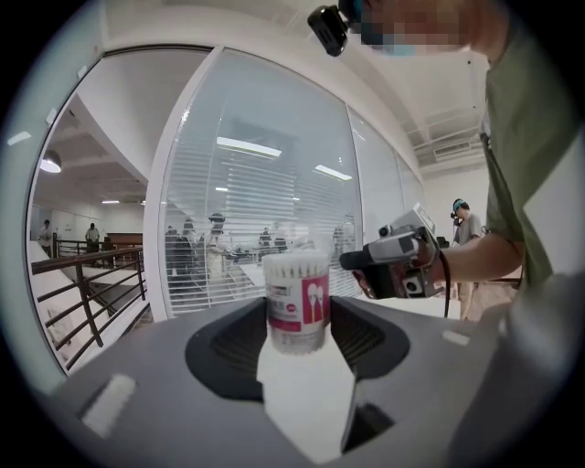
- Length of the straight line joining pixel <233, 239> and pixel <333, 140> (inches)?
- about 33.1 inches
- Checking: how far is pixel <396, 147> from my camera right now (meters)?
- about 1.482 meters
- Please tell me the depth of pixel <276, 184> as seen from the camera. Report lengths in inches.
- about 23.1 inches
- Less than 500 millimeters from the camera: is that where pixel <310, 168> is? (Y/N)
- N
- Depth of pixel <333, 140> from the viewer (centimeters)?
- about 78.2 centimeters
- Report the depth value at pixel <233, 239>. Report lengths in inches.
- about 19.5 inches
